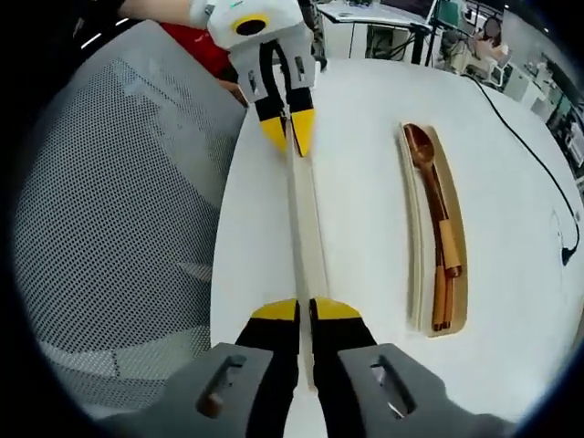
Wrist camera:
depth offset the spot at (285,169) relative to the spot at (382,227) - 0.045 metres
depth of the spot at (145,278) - 0.131 metres
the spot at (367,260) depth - 0.162 metres
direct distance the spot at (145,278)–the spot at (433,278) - 0.271 metres
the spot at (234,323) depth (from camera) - 0.152 metres
